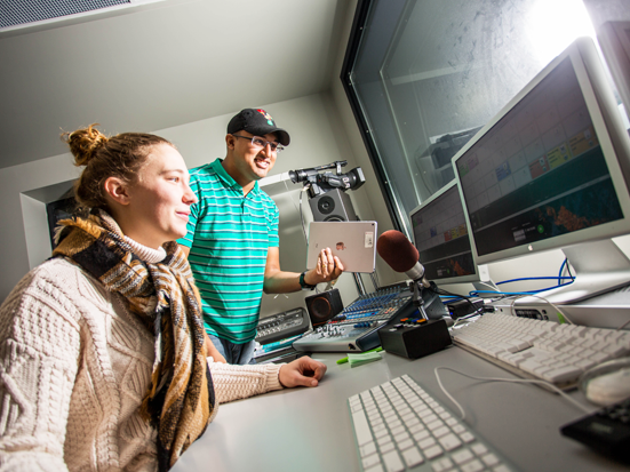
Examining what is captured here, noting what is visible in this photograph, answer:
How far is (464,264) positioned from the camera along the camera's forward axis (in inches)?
51.4

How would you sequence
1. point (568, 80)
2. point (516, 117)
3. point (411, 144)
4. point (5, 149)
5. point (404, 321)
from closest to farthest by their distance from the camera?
1. point (568, 80)
2. point (516, 117)
3. point (404, 321)
4. point (411, 144)
5. point (5, 149)

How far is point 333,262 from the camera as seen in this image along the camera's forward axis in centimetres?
146

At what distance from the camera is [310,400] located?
2.48ft

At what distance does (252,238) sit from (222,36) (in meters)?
1.23

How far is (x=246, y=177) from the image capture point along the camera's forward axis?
189 centimetres

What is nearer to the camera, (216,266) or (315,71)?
(216,266)

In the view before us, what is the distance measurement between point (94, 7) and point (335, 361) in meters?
1.95

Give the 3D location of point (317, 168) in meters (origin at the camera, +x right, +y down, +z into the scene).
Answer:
(0.01, -0.45, 2.36)

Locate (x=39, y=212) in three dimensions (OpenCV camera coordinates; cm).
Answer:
(-236, -21, 304)

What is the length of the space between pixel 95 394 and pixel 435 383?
1.98 feet

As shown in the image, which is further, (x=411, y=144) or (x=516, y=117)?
(x=411, y=144)

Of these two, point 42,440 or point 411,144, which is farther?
point 411,144

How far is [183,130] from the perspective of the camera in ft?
9.49

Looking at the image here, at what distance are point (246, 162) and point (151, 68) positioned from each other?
99cm

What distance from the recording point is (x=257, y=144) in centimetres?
185

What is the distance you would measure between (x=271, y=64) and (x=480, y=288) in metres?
1.98

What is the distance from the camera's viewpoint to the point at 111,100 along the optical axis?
2.38m

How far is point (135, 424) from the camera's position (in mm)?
691

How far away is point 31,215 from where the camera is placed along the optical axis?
2934 mm

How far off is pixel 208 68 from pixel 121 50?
52 cm

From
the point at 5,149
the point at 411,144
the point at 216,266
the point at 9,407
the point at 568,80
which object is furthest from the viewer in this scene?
the point at 5,149

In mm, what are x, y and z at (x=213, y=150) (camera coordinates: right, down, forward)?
(-822, -693, 2865)
